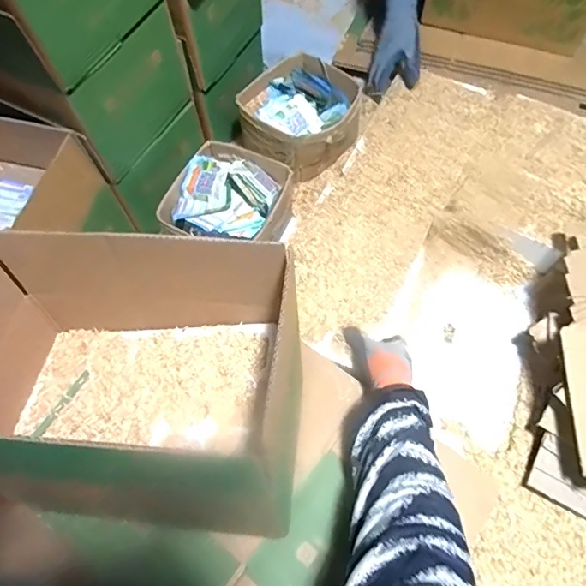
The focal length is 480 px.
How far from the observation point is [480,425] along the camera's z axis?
0.679m

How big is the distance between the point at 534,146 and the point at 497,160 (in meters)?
0.078

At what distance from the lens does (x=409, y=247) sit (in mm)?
730

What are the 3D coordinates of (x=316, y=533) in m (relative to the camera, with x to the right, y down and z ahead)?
(0.027, 0.276, 0.550)

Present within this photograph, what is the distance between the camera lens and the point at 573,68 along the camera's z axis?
938 millimetres

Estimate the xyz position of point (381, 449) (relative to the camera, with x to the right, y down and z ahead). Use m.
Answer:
(0.090, 0.158, 0.485)

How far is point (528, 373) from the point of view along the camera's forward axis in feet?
2.339

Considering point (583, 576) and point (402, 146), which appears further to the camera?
point (402, 146)

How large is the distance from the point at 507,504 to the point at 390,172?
0.521 meters

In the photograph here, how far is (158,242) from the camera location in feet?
1.485

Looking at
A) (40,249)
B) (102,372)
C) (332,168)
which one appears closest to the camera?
(40,249)

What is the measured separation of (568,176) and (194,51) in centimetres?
63.1

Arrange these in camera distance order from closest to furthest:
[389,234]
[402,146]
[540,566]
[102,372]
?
1. [102,372]
2. [540,566]
3. [389,234]
4. [402,146]

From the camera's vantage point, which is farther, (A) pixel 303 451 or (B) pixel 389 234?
(B) pixel 389 234

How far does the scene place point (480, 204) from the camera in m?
0.761

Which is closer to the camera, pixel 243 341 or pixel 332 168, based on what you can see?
pixel 243 341

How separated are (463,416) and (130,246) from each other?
509 mm

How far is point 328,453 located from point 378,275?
10.45 inches

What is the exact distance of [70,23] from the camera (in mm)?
521

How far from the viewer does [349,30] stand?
1037 mm

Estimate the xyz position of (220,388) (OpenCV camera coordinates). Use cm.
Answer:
(-7.4, 9.7, 48.7)

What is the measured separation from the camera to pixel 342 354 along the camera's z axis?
0.653 metres

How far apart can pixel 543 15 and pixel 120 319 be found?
919mm
